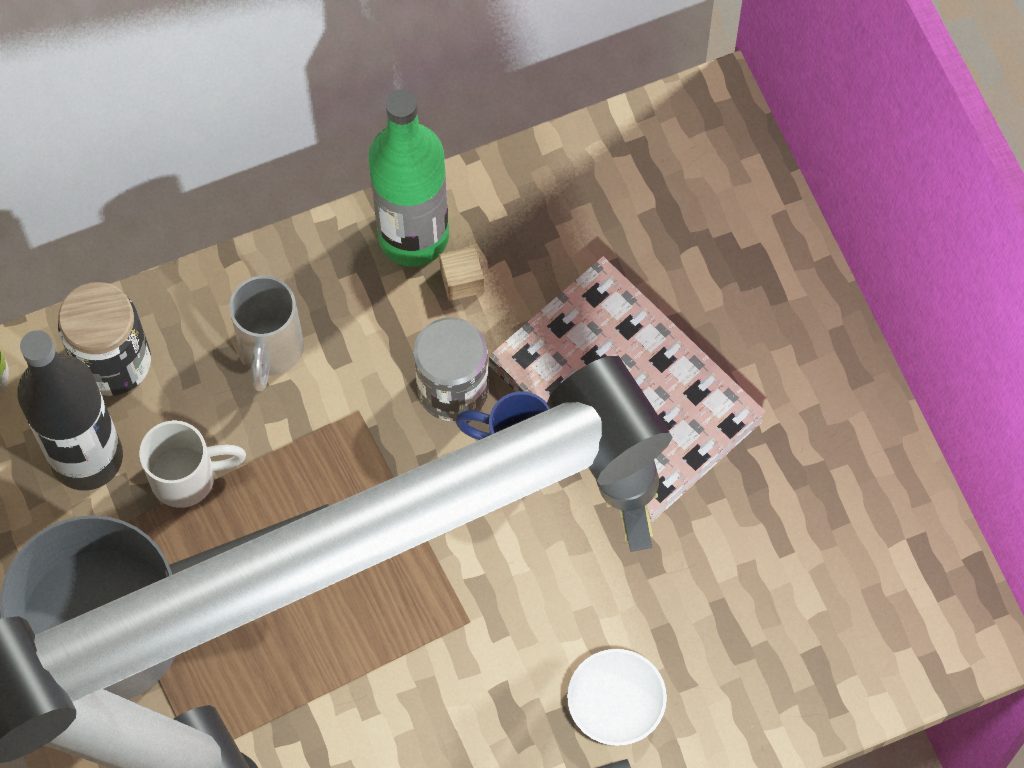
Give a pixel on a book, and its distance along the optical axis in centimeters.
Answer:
[652,358], 275.5 centimeters

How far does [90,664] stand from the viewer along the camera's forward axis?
6.595ft

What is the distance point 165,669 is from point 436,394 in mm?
386

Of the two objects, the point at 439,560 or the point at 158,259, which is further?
the point at 158,259

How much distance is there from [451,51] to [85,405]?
1.990 feet

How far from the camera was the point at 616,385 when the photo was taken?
2.258 metres

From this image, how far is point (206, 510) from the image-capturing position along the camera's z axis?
272.4cm

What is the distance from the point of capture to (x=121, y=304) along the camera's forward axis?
2675mm

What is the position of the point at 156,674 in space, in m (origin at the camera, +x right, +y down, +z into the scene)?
(-0.352, 0.288, 2.638)

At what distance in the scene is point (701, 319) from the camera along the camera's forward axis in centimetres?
280.1

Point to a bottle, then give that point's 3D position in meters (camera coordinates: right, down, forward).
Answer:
(409, 185), at (-0.102, -0.197, 2.647)

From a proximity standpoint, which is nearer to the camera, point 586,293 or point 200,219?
point 586,293

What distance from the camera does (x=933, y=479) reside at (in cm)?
273.4

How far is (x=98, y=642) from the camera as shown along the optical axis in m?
2.016

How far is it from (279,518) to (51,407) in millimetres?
293

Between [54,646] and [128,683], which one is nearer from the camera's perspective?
[54,646]

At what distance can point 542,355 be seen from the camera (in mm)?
2757

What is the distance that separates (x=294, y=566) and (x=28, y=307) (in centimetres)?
103.5

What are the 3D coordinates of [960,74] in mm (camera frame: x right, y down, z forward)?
(389, -268, 2308)
